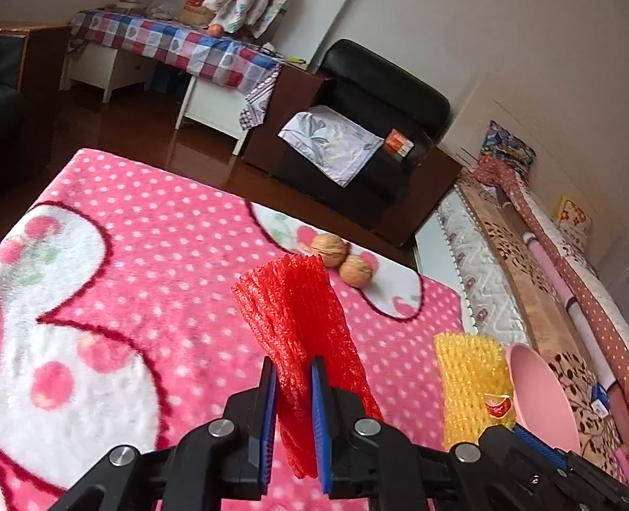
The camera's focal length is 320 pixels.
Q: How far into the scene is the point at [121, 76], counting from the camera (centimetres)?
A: 143.4
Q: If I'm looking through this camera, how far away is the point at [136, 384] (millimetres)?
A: 169
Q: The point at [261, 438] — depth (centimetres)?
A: 7.1
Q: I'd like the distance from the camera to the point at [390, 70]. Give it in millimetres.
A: 1664
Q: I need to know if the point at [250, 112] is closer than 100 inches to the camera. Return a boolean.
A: True
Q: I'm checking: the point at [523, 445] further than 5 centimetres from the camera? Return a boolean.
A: True
